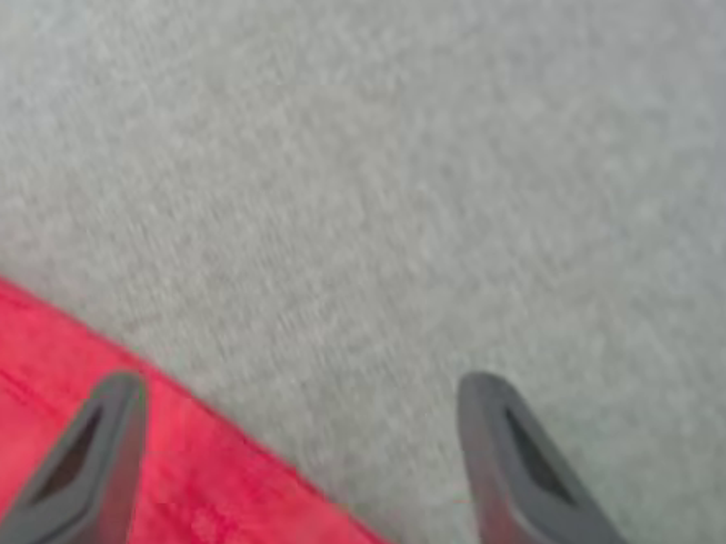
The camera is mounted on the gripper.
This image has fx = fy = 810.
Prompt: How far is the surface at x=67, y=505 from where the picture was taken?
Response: 75 mm

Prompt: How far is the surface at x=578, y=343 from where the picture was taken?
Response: 137 mm

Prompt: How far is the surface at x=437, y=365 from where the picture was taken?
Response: 140 mm

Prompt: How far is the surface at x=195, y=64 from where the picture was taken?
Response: 180 mm

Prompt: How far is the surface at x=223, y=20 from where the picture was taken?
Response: 184 mm

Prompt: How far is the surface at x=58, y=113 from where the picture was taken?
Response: 182 mm

